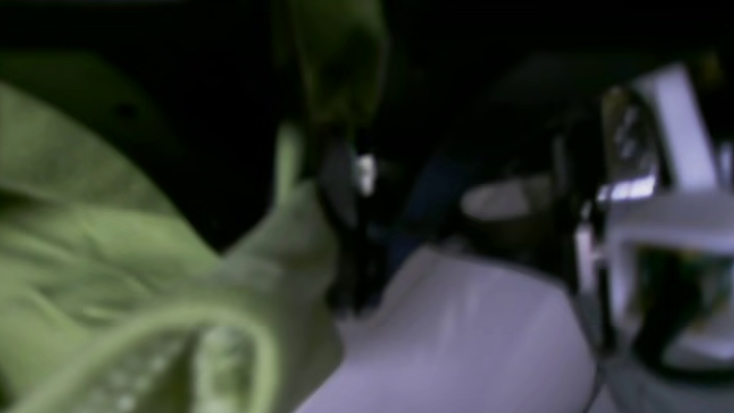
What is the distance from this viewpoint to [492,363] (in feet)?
1.517

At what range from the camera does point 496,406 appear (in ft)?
1.645

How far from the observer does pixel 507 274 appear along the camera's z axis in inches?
16.49

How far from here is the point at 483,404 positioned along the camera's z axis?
484 mm

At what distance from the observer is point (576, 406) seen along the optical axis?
2.007ft

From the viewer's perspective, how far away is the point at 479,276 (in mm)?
397

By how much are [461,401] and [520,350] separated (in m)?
0.079

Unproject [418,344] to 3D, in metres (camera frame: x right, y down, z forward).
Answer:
(0.042, 0.112, 0.385)

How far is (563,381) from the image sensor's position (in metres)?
0.563

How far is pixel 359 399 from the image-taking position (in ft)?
1.203

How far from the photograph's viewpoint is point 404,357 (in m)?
0.380

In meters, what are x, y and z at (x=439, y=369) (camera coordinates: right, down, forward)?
(0.064, 0.143, 0.417)

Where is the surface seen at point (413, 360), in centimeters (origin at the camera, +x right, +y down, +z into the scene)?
(3.9, 12.7, 39.0)
